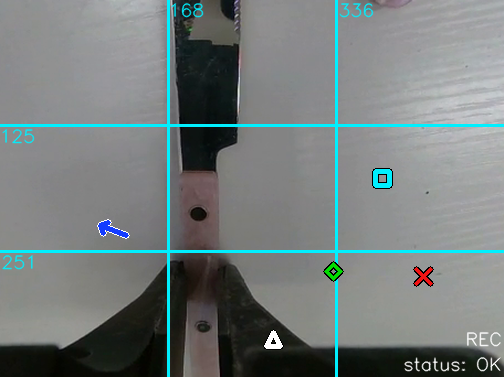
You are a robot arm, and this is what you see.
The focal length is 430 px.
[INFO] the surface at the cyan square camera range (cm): 13.3
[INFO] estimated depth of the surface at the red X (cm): 14.9
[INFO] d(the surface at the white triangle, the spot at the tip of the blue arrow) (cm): 8.2
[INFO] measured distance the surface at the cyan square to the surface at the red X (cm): 4.1
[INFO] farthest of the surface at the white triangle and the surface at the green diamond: surface at the green diamond
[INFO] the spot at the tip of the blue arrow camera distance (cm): 14.0
